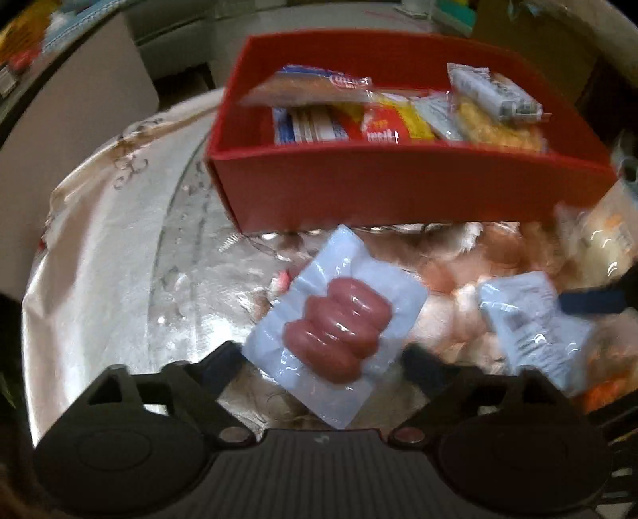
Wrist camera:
The depth of the spot at <550, 116> exceeds that of the spot at <568, 333> by four centimetres.
Looking at the spot at <502, 267> and the spot at <442, 423>, what sits nearer the lens is the spot at <442, 423>.
The direct distance between the red box at <359, 192> and the spot at <475, 191> works out to seven centimetres.
From the viewpoint of this photo, the red box at <359, 192> is sixteen centimetres away.
Looking through the camera, the spot at <424, 56> is about twenty-two centimetres away.
